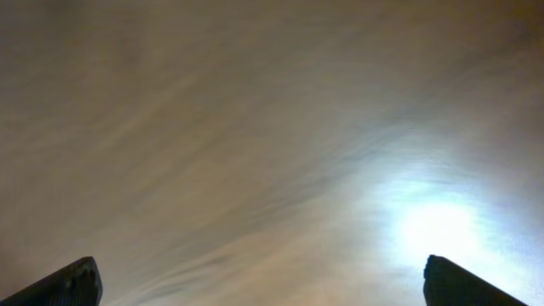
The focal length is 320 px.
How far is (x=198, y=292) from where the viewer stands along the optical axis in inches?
11.11

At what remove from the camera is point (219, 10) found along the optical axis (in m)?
0.235

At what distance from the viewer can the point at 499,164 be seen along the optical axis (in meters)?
0.276

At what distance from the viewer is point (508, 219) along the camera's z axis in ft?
0.942

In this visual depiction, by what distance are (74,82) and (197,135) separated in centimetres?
10.2

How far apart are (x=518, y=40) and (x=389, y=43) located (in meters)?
0.099

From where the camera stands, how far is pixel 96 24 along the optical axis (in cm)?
23.1

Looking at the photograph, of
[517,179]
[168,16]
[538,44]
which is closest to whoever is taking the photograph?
[168,16]

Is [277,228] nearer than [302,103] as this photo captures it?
No

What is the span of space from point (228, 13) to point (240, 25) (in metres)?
0.012

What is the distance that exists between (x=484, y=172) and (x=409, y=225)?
0.075 meters

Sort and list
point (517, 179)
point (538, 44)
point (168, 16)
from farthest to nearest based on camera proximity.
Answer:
point (517, 179) → point (538, 44) → point (168, 16)

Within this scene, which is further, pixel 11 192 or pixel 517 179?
pixel 517 179

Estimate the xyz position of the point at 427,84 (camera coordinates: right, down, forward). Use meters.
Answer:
(0.120, -0.053, 0.257)

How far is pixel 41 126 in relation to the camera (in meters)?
0.243

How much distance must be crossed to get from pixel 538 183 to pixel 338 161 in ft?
0.565

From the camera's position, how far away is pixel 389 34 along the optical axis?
0.811 feet

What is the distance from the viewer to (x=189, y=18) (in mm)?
235

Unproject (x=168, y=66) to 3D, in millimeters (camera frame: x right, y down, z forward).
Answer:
(-78, -66, 241)

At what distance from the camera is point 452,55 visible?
0.254m

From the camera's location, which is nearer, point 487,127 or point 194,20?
point 194,20

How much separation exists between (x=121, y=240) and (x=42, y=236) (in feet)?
0.223

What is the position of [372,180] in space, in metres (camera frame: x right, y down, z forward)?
(0.083, 0.023, 0.271)
